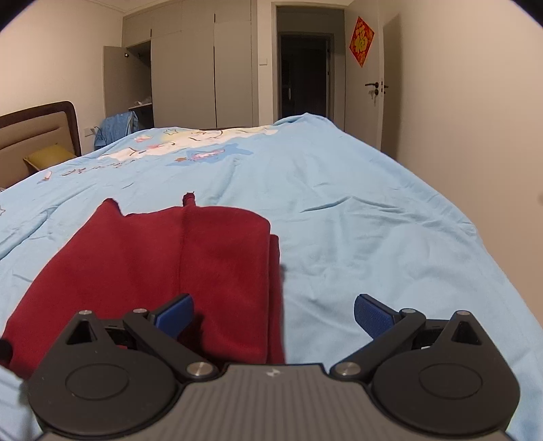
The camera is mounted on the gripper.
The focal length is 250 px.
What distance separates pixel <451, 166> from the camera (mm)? 1315 millimetres
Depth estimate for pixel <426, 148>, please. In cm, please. 160.1 centimetres
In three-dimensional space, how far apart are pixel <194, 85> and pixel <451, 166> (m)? 2.556 metres
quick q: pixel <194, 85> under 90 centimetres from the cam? no
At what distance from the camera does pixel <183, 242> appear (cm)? 22.3 centimetres
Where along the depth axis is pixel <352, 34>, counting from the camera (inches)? 71.3 inches
